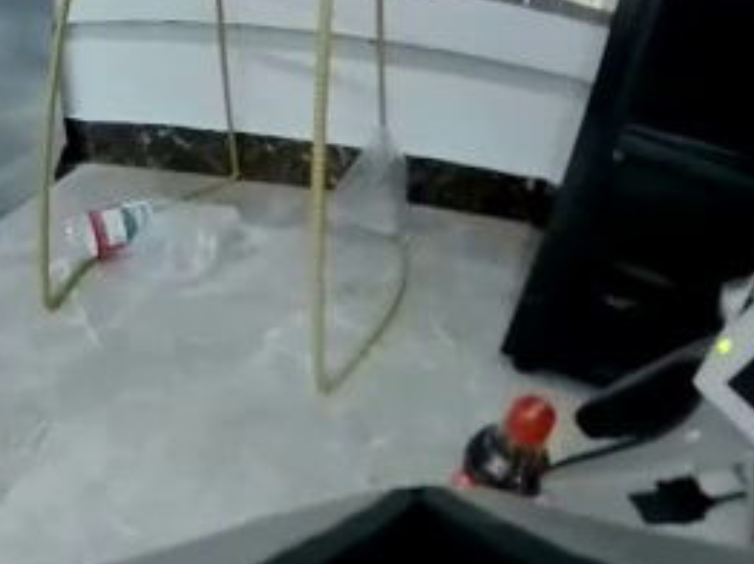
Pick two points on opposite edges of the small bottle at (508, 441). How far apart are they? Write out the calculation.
Real size ≈ 4.9 cm
Edges: (472, 435), (545, 448)
Size in pixels = √((545 - 472)² + (448 - 435)²) = 74 px
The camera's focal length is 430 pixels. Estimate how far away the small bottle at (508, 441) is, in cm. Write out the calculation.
Depth = focal length × real size / size in pixels = 430 × 4.9 / 74 = 28.5 cm
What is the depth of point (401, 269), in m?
0.673
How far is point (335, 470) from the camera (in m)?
0.379
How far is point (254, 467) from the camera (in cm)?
36.8
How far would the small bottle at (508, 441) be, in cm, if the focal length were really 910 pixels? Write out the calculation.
Depth = focal length × real size / size in pixels = 910 × 4.9 / 74 = 60.3 cm
